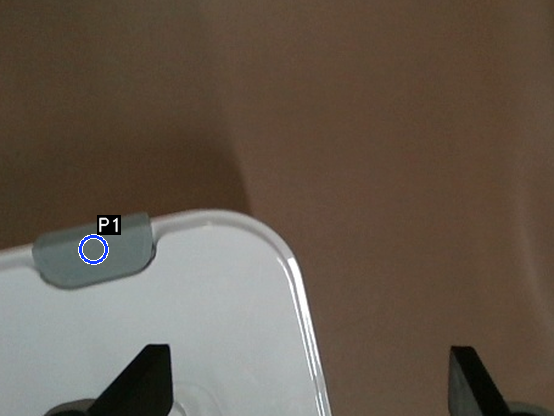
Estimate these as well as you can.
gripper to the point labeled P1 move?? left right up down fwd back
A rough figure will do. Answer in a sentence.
In the end effector's own frame, reaching the point labeled P1 takes a move of 135 millimetres left, 19 millimetres up and 113 millimetres forward.

